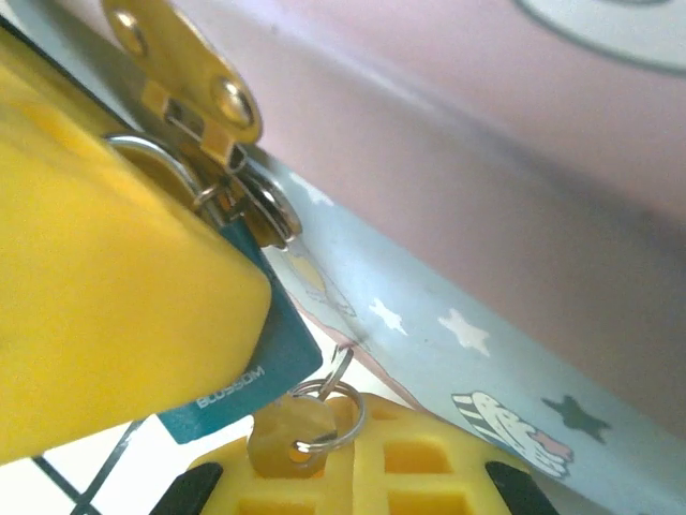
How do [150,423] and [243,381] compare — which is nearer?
[243,381]

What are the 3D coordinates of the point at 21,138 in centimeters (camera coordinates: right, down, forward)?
(-2.6, -1.0, 3.4)

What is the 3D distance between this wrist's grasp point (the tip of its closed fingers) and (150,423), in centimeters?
7.4

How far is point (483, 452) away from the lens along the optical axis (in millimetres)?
66

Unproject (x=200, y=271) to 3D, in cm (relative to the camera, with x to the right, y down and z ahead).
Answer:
(-1.6, 0.1, 4.7)

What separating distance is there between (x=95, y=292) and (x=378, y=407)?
59mm

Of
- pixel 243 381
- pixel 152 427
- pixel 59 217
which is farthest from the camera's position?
pixel 152 427

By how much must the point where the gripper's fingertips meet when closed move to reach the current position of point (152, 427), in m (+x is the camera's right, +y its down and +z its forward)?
(-0.061, 0.017, 0.036)

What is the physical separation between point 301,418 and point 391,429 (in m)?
0.016

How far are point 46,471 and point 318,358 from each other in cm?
12.4

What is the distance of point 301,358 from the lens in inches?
2.38

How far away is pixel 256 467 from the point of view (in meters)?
0.068

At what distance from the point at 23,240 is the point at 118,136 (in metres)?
0.023

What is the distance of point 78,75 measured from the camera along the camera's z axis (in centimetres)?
6.4

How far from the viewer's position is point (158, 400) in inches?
1.91

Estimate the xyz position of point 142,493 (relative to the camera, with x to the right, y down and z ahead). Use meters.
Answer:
(-0.059, 0.068, 0.124)

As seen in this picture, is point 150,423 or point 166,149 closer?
point 166,149

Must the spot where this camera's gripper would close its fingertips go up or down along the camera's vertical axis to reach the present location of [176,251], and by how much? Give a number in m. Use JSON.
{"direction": "up", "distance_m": 0.035}

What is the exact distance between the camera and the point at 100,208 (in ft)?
0.124

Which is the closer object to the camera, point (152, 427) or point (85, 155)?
point (85, 155)

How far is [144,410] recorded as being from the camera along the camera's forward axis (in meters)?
0.048

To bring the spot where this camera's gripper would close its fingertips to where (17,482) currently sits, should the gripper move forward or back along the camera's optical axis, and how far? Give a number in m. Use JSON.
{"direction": "forward", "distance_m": 0.039}

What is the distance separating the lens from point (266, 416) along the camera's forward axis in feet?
0.241

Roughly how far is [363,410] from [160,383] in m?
0.042

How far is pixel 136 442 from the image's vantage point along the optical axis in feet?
0.423

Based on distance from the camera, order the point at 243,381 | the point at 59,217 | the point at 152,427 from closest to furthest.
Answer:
the point at 59,217 → the point at 243,381 → the point at 152,427
